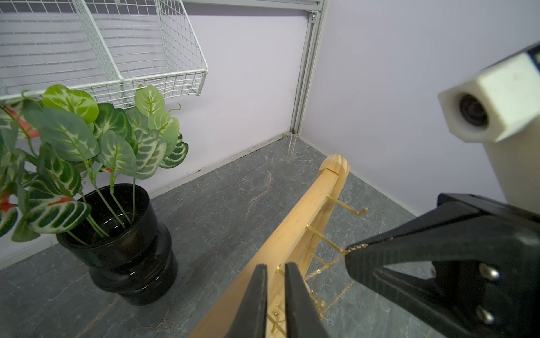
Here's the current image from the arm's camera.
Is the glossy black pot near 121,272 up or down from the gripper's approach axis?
down
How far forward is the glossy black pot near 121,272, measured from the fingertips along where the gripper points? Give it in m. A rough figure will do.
roughly 0.11 metres
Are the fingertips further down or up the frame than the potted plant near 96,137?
down
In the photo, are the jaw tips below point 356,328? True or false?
false
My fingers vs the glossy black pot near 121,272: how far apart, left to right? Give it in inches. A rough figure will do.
left by 8 inches
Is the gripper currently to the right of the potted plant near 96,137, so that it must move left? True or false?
true
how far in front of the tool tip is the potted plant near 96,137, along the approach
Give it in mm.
roughly 143 millimetres
